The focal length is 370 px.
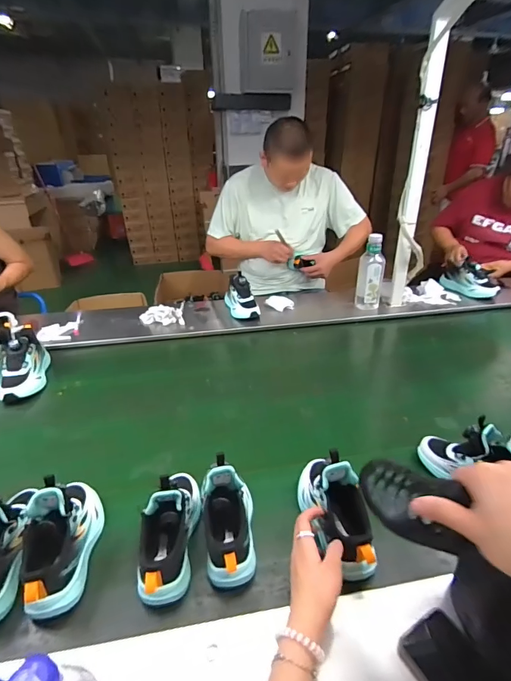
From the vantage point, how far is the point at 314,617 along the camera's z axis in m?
0.420

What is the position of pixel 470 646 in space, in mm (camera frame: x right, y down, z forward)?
(259, 369, 441)

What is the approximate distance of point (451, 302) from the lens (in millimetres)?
1391

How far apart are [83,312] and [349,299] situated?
0.988m

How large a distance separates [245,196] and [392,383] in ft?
3.144

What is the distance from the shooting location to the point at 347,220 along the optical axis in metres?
1.627

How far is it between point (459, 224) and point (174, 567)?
2.145 meters

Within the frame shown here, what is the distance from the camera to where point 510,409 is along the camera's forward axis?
3.361ft

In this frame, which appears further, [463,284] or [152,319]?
[463,284]

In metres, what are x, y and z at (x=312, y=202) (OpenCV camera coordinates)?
(0.247, -0.600, 1.585)

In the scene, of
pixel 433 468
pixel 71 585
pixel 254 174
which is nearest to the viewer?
pixel 71 585

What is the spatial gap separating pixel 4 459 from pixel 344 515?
0.686 m

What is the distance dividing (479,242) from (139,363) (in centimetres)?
185.0

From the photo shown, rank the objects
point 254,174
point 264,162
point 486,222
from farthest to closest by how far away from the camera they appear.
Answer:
point 486,222 → point 254,174 → point 264,162

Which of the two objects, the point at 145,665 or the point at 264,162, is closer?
the point at 145,665

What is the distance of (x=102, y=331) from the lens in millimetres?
1179

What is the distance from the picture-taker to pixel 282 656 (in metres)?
0.384

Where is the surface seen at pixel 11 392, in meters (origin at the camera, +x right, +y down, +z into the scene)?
(-0.567, 0.120, 0.848)

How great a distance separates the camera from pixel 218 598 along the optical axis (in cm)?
51.0

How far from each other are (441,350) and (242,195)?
3.250 ft

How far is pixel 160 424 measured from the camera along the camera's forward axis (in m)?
0.828

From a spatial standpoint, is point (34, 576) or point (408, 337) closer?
point (34, 576)

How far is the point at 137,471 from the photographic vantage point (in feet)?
2.352
